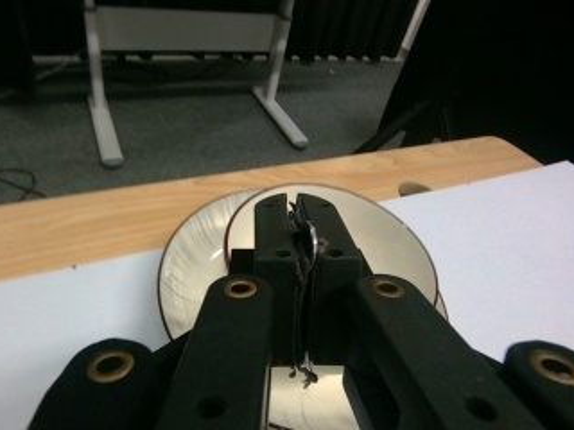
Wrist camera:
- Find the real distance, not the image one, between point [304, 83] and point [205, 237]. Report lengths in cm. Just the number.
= 198.6
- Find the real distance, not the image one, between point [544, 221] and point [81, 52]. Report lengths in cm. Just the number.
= 187.7
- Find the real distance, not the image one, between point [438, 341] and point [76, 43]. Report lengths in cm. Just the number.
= 199.7
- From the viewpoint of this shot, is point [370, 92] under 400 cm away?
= Yes
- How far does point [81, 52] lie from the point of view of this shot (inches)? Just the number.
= 65.8
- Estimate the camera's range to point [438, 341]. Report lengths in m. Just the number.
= 0.063
